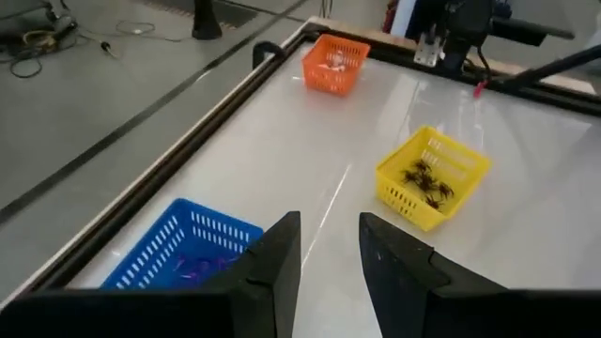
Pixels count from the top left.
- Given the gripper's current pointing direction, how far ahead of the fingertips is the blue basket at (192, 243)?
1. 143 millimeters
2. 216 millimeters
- 2.
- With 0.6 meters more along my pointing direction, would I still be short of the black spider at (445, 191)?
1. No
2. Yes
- 1.
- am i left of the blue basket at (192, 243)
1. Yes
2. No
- 2.
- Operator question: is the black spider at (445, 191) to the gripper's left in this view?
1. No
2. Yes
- 1.
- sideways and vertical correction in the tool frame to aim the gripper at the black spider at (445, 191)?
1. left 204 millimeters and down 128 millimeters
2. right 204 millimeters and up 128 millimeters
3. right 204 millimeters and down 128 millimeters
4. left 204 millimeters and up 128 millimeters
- 3.
